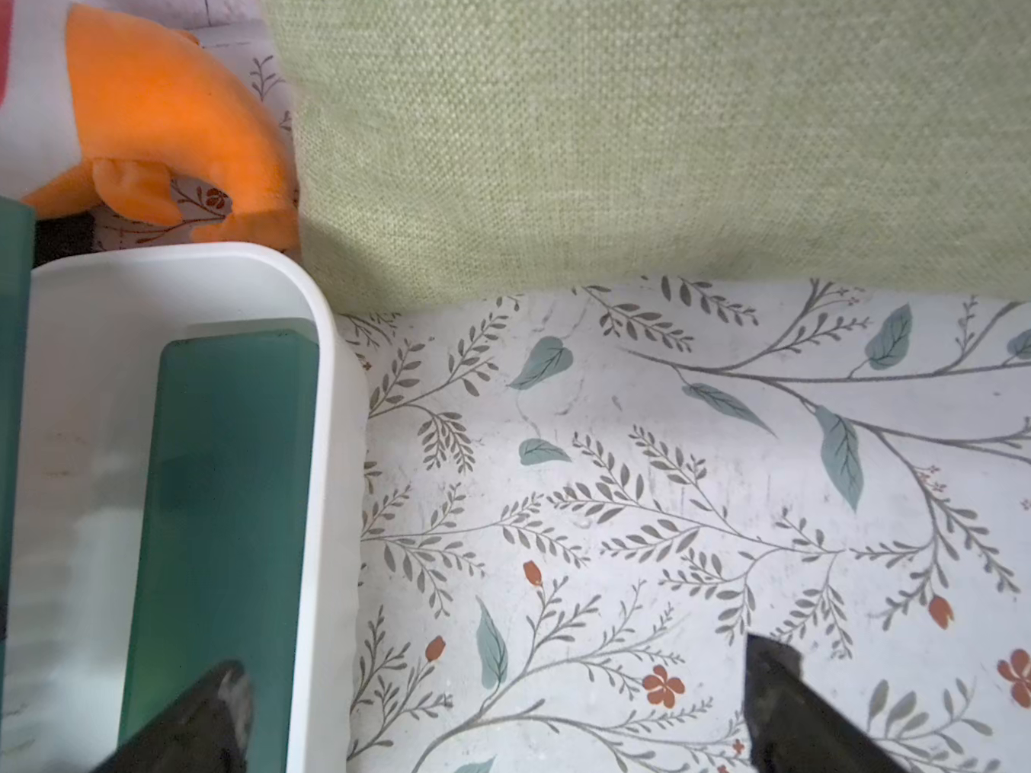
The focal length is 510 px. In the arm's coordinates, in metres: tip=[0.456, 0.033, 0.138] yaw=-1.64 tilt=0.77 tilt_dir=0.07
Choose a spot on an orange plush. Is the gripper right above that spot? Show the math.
Orange plush: at (9, 90)
Spot straight below the gripper: (541, 626)
Error right in the picture ≈ -0.226 m
Error up in the picture ≈ 0.207 m
Picture right, in the arm's axes = (cos(yaw), sin(yaw)) = (cos(-1.64), sin(-1.64)) = (-0.069, -0.998)
Picture up, in the arm's axes = (-sin(yaw), cos(yaw)) = (0.998, -0.069)
Move = error right · picture right + error up · picture up = -0.226 · (-0.069, -0.998) + 0.207 · (0.998, -0.069) = (0.222, 0.211) m
Target = tip + move = (0.456, 0.033) + (0.222, 0.211) = (0.678, 0.244) m
Distance to move = √(0.222² + 0.211²) = 0.306 m
Lined up (within 0.02 m)? 0.306 ≥ 0.02, so no
